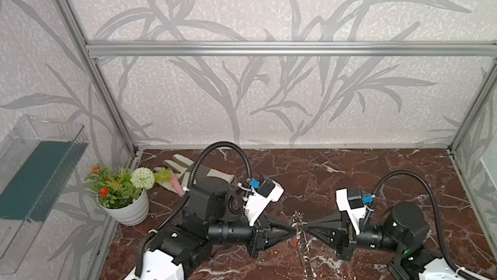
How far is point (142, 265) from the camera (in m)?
0.510
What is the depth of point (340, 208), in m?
0.633
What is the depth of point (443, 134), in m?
1.254
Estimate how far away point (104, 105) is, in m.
1.093
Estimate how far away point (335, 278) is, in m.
0.923
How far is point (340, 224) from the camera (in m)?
0.668
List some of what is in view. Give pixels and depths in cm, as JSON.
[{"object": "artificial green plant with flowers", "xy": [117, 187], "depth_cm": 88.4}, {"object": "white ribbed plant pot", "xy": [134, 213], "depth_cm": 97.8}]
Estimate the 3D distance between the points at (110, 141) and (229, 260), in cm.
59.6
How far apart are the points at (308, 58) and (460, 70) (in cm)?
48.0
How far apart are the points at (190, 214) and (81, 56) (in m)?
0.687
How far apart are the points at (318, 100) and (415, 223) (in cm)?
64.4
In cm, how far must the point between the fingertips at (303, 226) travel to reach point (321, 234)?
4.2
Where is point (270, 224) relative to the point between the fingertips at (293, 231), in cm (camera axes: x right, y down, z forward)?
-4.7, -2.0, -4.6
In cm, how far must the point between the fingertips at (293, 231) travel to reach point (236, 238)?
12.6
